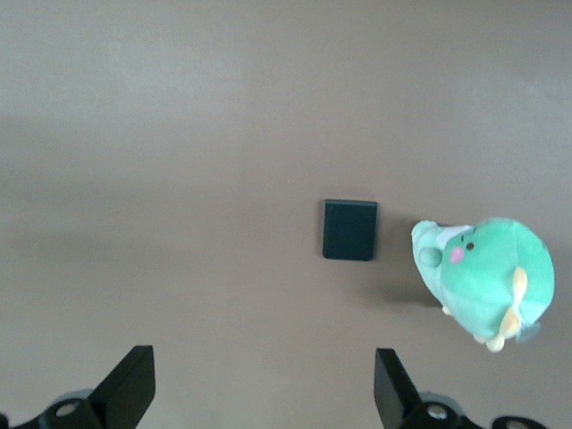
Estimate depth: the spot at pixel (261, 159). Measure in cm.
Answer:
roughly 52.8 cm
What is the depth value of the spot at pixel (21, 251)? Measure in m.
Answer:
roughly 0.597 m
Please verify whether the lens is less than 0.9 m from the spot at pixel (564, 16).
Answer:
yes
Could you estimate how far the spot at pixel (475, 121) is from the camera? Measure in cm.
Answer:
roughly 48.6 cm
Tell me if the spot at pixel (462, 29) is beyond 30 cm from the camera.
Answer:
yes
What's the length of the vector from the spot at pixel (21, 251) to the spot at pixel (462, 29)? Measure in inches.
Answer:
roughly 28.2 in
